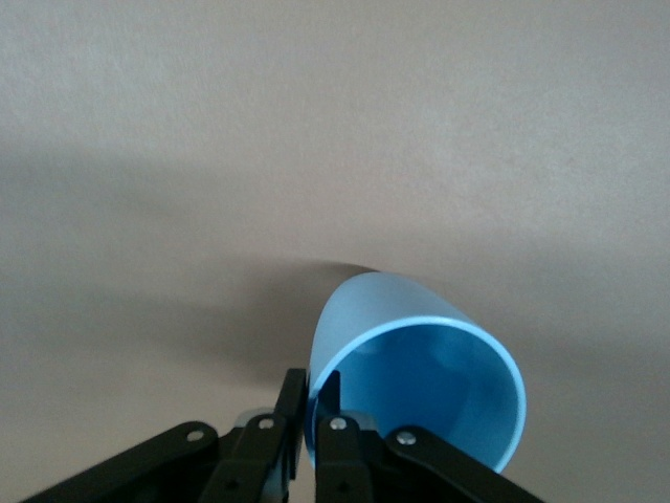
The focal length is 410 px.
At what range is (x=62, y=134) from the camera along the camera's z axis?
0.204 metres

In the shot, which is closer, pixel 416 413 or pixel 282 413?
pixel 282 413

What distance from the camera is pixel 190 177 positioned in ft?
0.695

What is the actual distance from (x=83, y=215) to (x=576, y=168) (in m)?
0.267

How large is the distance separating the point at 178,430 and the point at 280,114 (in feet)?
0.508

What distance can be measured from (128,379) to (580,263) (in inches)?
10.68

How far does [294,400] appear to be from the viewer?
13.4cm

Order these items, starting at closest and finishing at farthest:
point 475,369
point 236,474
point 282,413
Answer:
1. point 236,474
2. point 282,413
3. point 475,369

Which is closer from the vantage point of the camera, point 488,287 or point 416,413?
point 416,413

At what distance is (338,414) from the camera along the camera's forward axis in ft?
0.413

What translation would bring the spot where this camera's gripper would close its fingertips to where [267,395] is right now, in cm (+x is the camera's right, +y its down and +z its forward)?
(-3.2, 2.1, 7.7)

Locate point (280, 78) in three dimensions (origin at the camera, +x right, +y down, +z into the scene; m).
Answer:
(-0.029, -0.090, 0.204)

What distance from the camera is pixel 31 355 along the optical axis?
0.228m

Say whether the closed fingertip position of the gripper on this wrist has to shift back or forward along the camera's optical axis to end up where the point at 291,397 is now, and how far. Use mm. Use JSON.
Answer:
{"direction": "back", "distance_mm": 27}

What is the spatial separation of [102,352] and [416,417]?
17.7 cm

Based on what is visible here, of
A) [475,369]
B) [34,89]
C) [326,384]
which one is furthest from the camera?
[34,89]

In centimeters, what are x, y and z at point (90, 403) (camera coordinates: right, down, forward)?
(-14.5, 8.7, 23.6)

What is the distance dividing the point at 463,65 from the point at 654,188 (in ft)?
0.425

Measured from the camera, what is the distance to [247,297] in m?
0.228

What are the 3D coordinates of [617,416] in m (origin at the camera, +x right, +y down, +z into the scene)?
(0.178, 0.103, 0.257)

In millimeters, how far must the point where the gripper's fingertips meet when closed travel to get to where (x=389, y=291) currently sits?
58

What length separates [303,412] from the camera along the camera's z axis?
0.457 feet

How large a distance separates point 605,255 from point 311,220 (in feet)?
0.561

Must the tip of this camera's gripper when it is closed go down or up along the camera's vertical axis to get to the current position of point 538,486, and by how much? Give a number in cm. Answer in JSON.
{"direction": "down", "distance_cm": 9.0}

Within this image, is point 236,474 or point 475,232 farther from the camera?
point 475,232

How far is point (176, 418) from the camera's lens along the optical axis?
0.791 ft

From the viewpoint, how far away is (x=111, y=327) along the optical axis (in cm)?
22.7
